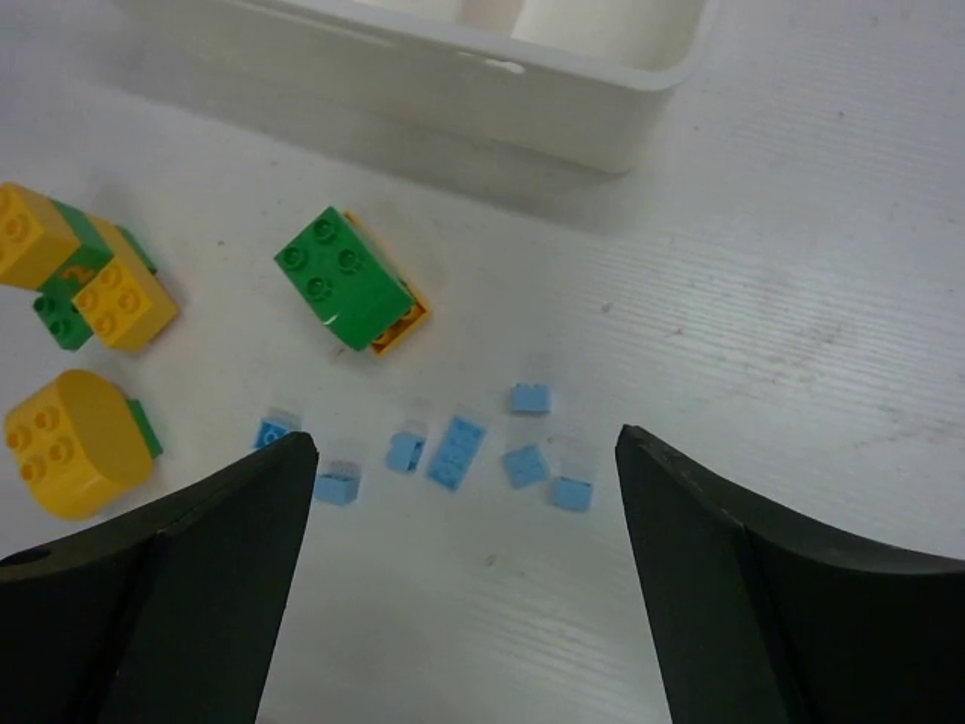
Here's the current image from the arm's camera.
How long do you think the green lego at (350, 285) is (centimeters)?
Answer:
4.9 centimeters
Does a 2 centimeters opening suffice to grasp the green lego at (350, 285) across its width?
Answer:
no
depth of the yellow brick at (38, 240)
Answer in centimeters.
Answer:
24.4 centimeters
